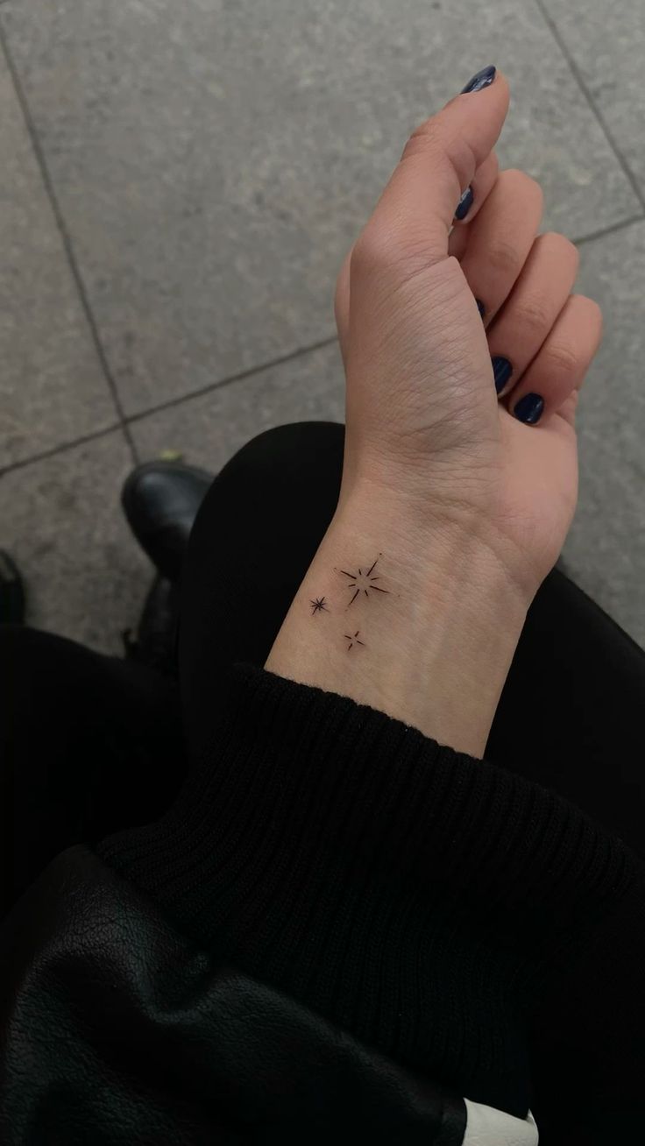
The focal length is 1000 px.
Please tell me the depth of the black shoe @ <164, 510> as seen from the camera. I need it in centimeters.

87.1

How far off is point <350, 856> from whoever took this picture in centimeters?

52.7

Distance of point <202, 548> from the lens in centimeters?

68.6

Which is further into the scene, point <11, 873> or point <120, 438>?

point <120, 438>

I need the actual distance from point <120, 438> to the black shoe @ <164, 510>, not the on-screen one. I need it in centimeters.

11.0

